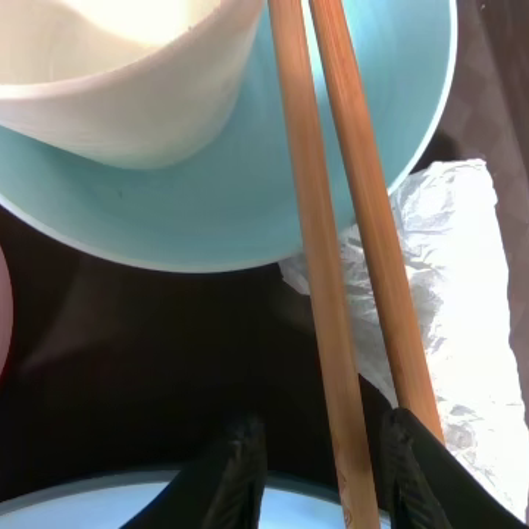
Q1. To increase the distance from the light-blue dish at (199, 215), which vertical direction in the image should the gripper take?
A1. Down

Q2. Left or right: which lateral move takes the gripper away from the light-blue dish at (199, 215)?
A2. Right

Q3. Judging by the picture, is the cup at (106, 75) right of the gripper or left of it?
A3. Left

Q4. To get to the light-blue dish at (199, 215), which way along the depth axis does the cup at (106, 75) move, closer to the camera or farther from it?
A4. Farther

